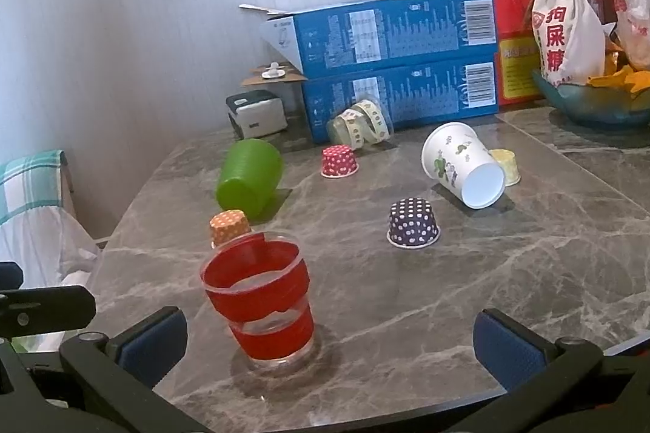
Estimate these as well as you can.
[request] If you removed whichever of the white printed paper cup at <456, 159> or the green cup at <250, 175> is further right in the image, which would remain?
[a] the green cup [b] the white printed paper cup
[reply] a
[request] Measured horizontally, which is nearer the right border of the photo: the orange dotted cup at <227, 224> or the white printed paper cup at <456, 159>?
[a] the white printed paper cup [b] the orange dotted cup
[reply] a
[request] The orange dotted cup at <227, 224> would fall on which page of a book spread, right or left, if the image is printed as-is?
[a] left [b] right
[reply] a
